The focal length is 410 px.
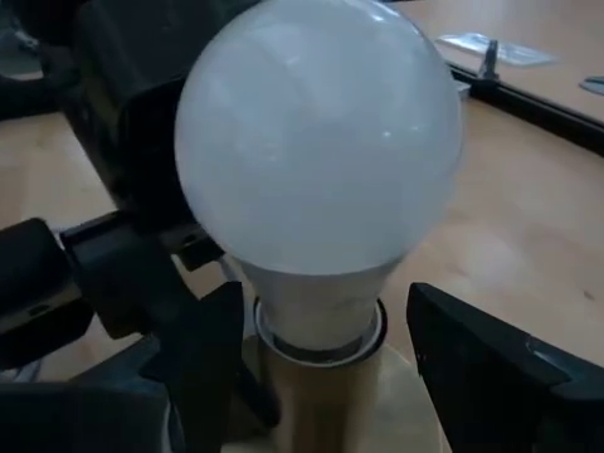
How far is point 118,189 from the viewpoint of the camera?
14.5 centimetres

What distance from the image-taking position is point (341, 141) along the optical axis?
6.8 cm

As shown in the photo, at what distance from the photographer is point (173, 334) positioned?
7.3 centimetres

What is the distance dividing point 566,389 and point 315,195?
4.6 cm

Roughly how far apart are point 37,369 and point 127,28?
0.165m

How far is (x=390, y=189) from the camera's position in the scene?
0.072 meters

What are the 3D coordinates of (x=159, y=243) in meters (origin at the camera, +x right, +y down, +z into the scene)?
(-0.048, 0.006, 0.137)

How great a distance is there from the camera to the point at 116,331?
142mm

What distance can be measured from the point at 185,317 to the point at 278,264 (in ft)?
0.073

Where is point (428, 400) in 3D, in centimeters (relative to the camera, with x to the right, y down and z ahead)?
(5.6, 7.7, 18.2)

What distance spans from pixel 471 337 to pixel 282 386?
6.6cm

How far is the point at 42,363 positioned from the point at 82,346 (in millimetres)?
19

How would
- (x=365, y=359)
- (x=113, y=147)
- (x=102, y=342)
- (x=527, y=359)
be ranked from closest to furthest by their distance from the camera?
(x=527, y=359), (x=365, y=359), (x=113, y=147), (x=102, y=342)

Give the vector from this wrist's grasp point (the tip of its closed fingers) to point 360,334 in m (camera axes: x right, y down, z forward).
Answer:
(0.010, 0.009, 0.002)

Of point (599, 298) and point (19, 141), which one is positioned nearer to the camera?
point (599, 298)

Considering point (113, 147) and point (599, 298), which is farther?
point (599, 298)

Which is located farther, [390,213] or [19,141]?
[19,141]

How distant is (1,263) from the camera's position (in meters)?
0.121

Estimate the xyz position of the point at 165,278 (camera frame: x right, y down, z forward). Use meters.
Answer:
(-0.045, 0.017, 0.133)

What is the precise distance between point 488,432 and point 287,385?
0.204ft

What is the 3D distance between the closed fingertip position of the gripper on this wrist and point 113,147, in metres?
0.086

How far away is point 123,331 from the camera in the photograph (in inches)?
5.65

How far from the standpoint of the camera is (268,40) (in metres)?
0.070

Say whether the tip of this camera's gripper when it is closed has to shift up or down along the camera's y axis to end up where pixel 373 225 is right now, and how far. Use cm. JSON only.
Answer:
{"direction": "up", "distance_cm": 2.0}

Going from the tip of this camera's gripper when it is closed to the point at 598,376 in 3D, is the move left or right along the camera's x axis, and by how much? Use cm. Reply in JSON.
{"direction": "right", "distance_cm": 3.7}

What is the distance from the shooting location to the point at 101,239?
0.134 metres

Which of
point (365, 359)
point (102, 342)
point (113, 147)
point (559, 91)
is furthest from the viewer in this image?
point (559, 91)
